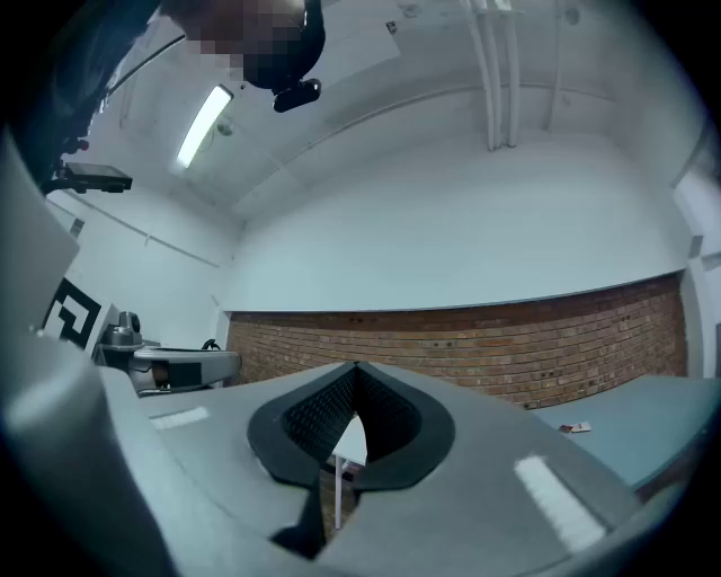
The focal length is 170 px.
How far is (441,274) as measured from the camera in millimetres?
962

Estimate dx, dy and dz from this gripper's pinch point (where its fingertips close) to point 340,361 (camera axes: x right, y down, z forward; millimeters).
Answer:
(-151, 537, 1149)

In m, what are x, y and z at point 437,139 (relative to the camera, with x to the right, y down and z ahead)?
(0.759, -1.455, 1.279)

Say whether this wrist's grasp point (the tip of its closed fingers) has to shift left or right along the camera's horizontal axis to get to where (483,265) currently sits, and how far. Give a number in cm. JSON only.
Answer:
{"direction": "right", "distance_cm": 71.8}

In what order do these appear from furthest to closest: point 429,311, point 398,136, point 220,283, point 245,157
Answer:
point 220,283 > point 245,157 > point 398,136 > point 429,311

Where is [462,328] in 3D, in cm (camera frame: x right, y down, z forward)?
(62.5, 26.2, 93.6)

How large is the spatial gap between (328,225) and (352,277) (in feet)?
2.16

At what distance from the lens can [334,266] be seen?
137.9 cm

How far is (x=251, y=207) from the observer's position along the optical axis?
2475 millimetres

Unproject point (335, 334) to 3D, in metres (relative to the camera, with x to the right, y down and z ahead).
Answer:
(-0.212, 0.397, 1.354)

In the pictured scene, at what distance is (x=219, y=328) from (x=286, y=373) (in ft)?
5.86

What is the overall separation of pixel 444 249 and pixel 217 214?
360.7 cm

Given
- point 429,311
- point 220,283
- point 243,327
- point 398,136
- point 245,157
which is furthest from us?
point 220,283

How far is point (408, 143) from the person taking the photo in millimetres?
1385

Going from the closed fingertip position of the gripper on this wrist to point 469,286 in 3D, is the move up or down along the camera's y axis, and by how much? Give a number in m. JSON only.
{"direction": "up", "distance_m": 0.048}

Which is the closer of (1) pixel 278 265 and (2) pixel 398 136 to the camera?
(2) pixel 398 136

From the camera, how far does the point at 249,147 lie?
4.804ft

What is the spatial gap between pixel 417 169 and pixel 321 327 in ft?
5.34

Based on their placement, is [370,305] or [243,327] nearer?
[370,305]

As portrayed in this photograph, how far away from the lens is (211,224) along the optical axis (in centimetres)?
231.0

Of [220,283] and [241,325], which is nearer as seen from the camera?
[241,325]

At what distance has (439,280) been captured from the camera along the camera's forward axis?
956 millimetres

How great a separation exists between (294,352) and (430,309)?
4.222 ft

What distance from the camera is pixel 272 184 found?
203.3cm

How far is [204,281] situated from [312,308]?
233.9 centimetres

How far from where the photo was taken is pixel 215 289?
2.35m

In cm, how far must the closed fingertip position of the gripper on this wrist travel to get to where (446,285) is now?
96.8
